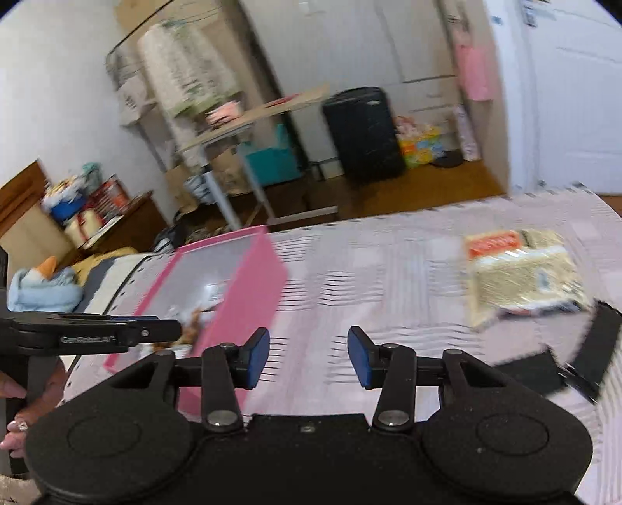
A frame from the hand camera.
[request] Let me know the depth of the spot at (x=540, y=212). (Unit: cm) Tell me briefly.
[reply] From the lens, the spot at (x=540, y=212) is about 39.8 cm away.
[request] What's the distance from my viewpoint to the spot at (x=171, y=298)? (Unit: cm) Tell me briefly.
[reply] The spot at (x=171, y=298) has a depth from the camera of 51.5 cm.
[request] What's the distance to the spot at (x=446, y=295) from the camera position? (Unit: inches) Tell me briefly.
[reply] The z-distance from the camera to the spot at (x=446, y=295) is 14.4 in.
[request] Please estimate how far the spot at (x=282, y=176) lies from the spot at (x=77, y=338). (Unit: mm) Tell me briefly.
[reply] The distance from the spot at (x=282, y=176) to the spot at (x=77, y=338) is 1547 mm.
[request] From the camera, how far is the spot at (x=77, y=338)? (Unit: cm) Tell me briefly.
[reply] The camera is separated from the spot at (x=77, y=338) by 13.4 cm.
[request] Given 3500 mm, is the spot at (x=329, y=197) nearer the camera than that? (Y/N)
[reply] Y
